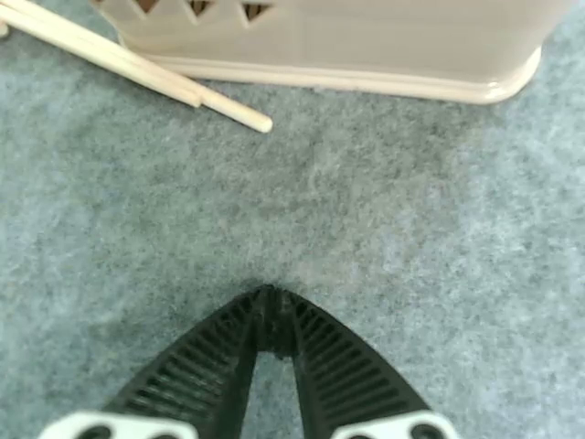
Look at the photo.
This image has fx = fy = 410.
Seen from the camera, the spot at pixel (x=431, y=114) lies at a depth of 15 cm.
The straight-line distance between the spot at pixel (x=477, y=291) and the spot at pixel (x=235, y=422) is 9 cm.
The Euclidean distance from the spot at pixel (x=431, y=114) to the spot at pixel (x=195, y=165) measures 9 cm.
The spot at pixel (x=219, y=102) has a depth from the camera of 16 cm.
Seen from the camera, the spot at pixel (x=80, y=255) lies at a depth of 16 cm.
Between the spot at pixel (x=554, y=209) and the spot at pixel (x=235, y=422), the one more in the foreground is the spot at pixel (x=235, y=422).
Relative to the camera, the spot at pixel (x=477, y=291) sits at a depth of 14 cm.
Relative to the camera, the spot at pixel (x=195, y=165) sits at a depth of 16 cm.
